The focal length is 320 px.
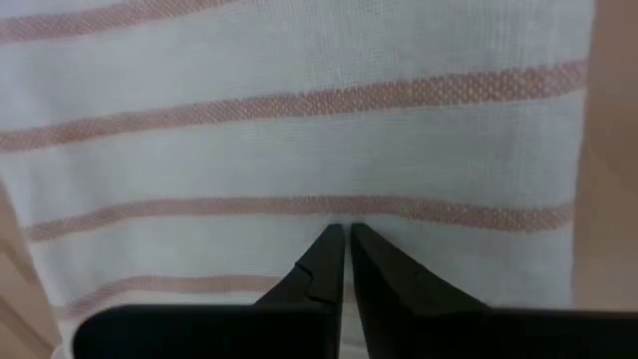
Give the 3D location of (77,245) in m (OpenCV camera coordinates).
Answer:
(-0.109, 0.029, 0.143)

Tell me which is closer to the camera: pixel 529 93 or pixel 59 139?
pixel 529 93

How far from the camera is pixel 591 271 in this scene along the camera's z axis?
0.311 feet

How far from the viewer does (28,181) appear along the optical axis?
0.442 ft

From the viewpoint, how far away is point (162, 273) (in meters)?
0.138

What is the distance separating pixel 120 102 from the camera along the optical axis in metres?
0.117

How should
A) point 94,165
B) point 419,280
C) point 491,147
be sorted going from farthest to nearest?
point 94,165, point 491,147, point 419,280

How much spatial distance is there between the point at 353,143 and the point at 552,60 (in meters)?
0.055

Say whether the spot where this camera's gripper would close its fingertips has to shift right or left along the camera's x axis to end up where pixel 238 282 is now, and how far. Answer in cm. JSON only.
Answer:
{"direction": "left", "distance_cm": 4.4}

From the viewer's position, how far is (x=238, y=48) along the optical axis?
98 mm

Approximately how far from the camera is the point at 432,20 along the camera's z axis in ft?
0.271

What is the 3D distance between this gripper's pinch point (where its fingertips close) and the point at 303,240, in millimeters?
18

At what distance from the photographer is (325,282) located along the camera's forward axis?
6.6cm

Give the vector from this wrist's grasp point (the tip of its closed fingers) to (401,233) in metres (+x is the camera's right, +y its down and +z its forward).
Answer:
(0.016, -0.001, -0.004)

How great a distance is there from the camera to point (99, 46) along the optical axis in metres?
0.111

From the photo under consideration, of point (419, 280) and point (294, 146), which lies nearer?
point (419, 280)

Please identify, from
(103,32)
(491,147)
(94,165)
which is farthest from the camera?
(94,165)

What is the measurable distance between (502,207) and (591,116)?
3.2 centimetres

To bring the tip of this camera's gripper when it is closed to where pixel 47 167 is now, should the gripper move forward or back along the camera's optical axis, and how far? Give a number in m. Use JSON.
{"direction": "forward", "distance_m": 0.023}

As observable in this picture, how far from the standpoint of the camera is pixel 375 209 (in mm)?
105

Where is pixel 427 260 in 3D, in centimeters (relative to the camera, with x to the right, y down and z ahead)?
(3.5, 2.6, 10.5)

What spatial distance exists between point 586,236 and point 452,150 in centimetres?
4.6

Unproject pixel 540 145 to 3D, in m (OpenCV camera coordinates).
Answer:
(0.059, -0.010, 0.085)

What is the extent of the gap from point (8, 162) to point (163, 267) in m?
0.077

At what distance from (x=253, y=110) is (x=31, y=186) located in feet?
0.358

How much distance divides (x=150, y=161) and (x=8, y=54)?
2.54 inches
